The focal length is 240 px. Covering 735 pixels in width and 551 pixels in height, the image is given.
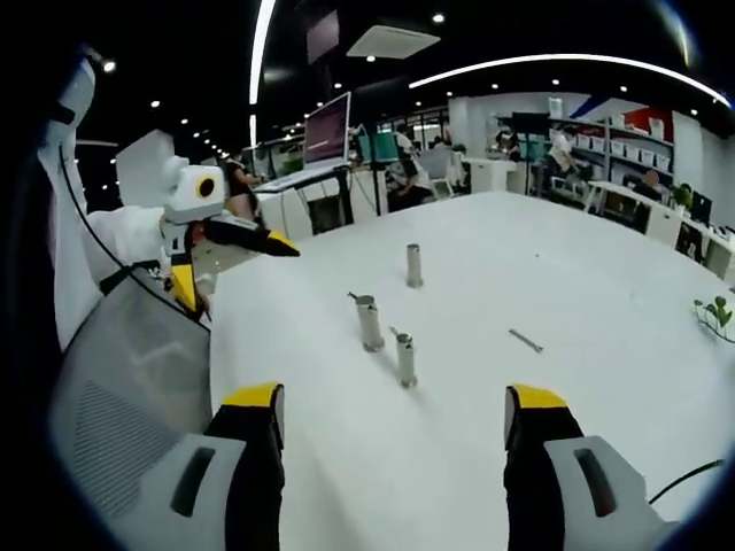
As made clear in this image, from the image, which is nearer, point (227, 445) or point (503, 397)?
point (227, 445)

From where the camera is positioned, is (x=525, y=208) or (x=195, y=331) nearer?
(x=195, y=331)

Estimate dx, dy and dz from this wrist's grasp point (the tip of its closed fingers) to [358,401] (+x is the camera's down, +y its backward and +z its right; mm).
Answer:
(53, -86, -27)

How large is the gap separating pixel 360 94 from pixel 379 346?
6.704 ft

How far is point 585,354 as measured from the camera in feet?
0.663

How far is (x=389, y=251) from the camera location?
0.502m

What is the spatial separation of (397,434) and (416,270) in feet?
0.785

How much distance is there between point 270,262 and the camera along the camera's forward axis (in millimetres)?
535

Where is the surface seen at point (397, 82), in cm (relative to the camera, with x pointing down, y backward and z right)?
(-155.2, -142.5, 11.6)

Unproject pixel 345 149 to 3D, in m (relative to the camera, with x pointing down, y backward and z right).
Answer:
(-0.397, -0.654, -0.114)

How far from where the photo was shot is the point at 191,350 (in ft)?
0.847

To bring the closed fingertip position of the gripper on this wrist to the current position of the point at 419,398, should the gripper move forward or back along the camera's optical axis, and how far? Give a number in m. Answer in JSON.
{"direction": "forward", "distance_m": 0.080}

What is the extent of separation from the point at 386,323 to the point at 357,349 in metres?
0.055

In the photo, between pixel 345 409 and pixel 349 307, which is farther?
pixel 349 307

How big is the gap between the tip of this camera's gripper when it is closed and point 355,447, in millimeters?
93

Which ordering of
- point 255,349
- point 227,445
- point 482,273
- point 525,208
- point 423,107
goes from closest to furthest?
point 227,445 < point 255,349 < point 482,273 < point 525,208 < point 423,107

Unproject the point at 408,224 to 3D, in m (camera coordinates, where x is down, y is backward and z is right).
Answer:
(-0.154, -0.645, 0.069)

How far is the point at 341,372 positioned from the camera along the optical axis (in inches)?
9.64

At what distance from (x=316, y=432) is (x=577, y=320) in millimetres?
341

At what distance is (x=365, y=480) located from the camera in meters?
0.141

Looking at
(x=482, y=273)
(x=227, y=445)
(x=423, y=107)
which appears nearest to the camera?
(x=227, y=445)

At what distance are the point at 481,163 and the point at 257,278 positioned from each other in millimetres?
3405

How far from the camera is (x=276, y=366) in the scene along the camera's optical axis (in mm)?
256

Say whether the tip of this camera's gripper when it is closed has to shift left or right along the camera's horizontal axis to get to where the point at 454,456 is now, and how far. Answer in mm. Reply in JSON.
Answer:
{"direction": "right", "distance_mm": 52}

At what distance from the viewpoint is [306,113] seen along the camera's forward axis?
13.212ft

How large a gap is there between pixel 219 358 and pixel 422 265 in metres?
0.362

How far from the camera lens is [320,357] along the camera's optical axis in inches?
10.46
